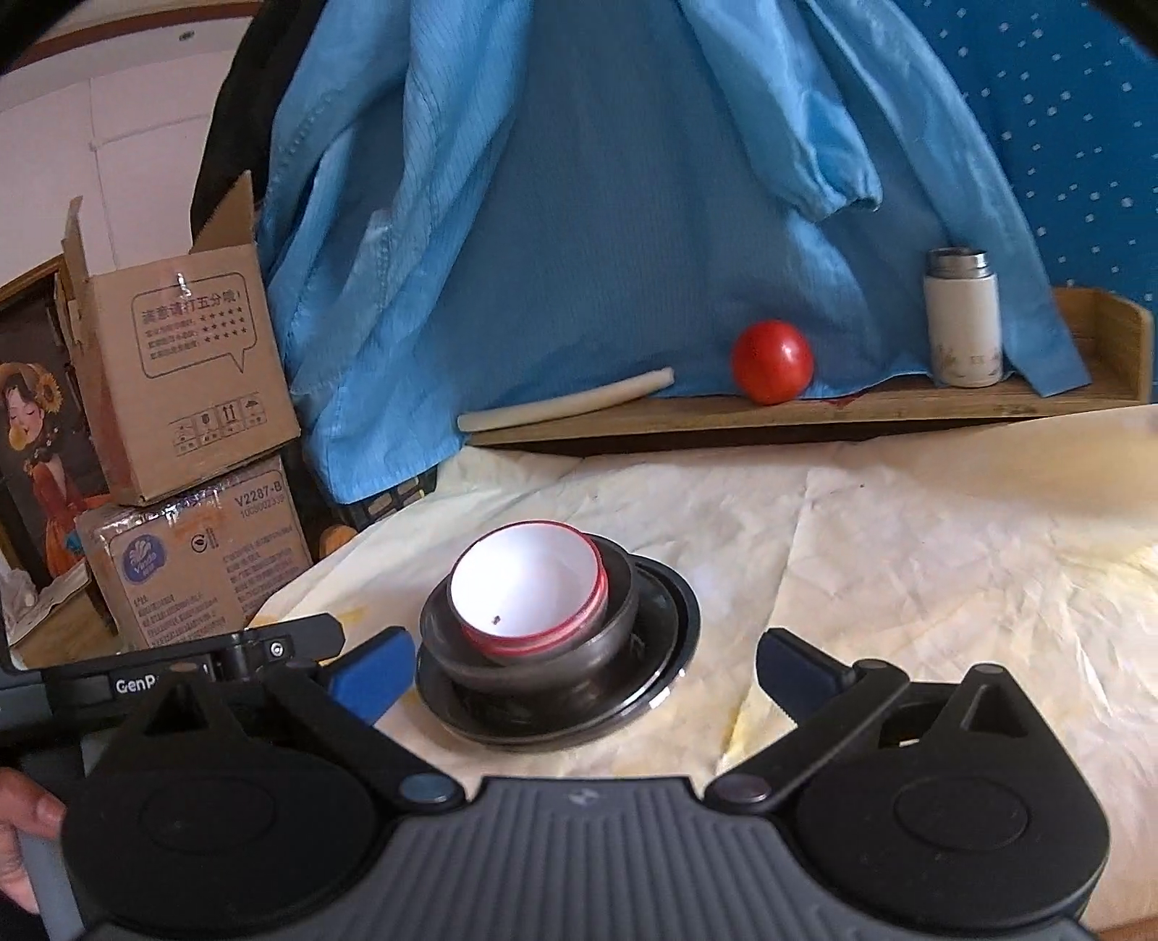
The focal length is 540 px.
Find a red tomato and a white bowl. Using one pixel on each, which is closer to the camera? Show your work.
Red tomato: at (769, 354), depth ≈ 40.3 cm
White bowl: at (525, 580), depth ≈ 29.6 cm
Compare the depths: 29.6 < 40.3
Closer: white bowl
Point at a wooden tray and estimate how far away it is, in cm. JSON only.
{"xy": [923, 406], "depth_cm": 35.3}
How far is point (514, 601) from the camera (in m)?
0.28
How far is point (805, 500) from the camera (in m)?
0.41
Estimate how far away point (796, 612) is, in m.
0.30
